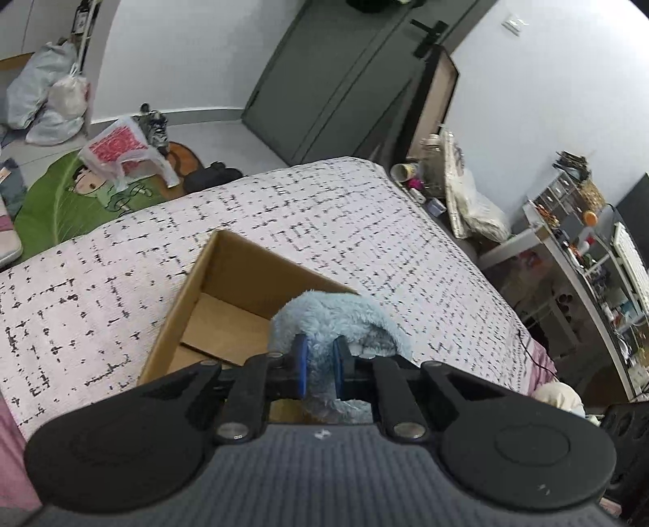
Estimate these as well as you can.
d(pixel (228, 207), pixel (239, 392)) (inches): 14.4
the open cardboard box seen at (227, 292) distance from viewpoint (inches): 12.2
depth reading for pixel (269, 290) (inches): 12.0
